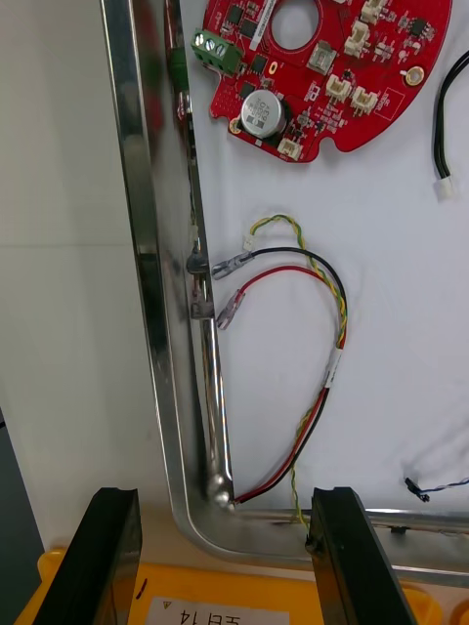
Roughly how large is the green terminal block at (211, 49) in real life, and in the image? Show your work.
Actual size ≈ 1.9 cm
Edge pixels: (192, 39), (237, 63)
Apparent size = √((237 - 192)² + (63 - 39)²) = 51 px
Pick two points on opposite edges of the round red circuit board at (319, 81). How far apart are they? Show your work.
Actual size ≈ 7.9 cm
Edge pixels: (220, 81), (425, 81)
Apparent size = 425 - 220 = 205 px
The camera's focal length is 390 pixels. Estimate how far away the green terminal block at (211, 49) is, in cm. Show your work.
Depth = focal length × actual size / apparent size = 390 × 1.9 / 51 = 14.5 cm
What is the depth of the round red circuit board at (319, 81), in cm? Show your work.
Depth = focal length × actual size / apparent size = 390 × 7.9 / 205 = 15.0 cm
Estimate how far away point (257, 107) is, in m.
0.143
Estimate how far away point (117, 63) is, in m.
0.139
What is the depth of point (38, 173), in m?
0.193
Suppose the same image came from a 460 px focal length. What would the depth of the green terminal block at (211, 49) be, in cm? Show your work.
Depth = focal length × actual size / apparent size = 460 × 1.9 / 51 = 17.1 cm
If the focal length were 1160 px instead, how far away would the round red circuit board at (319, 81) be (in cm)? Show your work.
Depth = focal length × actual size / apparent size = 1160 × 7.9 / 205 = 44.7 cm
